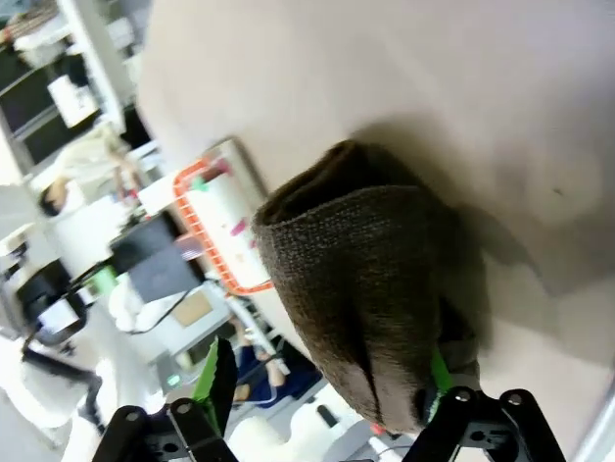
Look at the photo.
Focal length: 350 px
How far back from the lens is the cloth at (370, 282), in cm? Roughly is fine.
About 12 centimeters.

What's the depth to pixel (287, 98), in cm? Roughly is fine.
About 20 centimeters.

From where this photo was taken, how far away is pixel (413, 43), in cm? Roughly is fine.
About 11 centimeters.

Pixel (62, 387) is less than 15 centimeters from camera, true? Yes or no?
No.

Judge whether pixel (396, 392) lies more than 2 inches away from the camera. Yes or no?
Yes.

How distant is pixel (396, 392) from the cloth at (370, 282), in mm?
About 46 millimeters.

